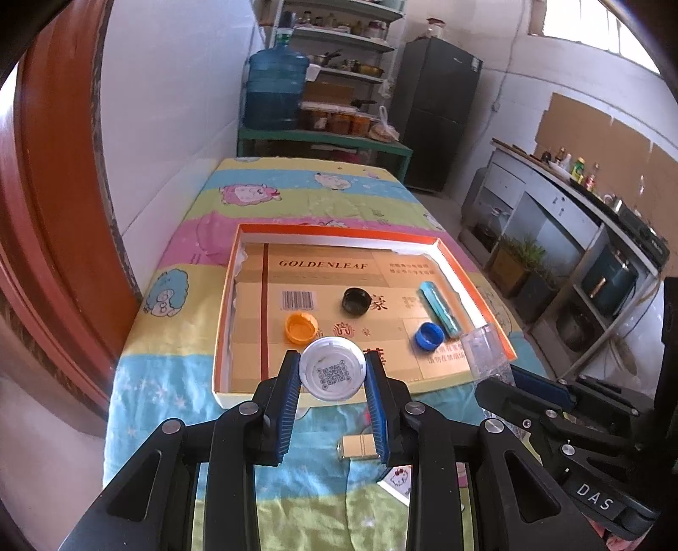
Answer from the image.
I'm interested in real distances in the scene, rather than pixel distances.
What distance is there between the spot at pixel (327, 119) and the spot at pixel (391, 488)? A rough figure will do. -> 1.28m
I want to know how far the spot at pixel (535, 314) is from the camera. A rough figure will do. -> 1.06m
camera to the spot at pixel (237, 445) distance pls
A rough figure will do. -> 0.06m
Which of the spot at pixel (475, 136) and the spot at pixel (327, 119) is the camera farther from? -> The spot at pixel (475, 136)
